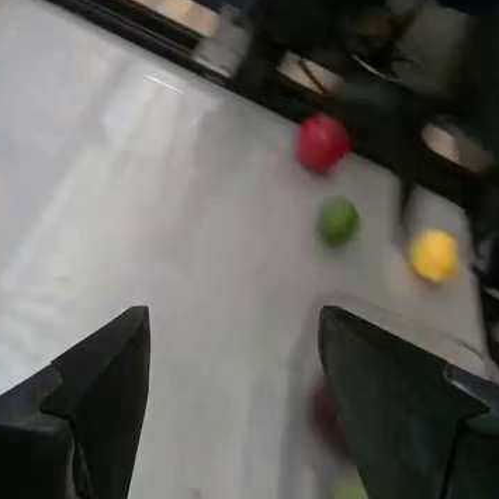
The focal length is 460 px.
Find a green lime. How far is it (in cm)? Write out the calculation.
Pixel: (339, 218)
Opposite edges: (338, 197), (338, 243)
Apparent span = 243 - 197 = 46 px
True span ~ 5.2 cm
Distance from the camera = focal length * true span / apparent span = 460 * 5.2 / 46 = 52.0 cm
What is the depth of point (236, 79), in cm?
61.4
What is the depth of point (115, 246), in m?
0.429
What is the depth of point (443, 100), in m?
0.235
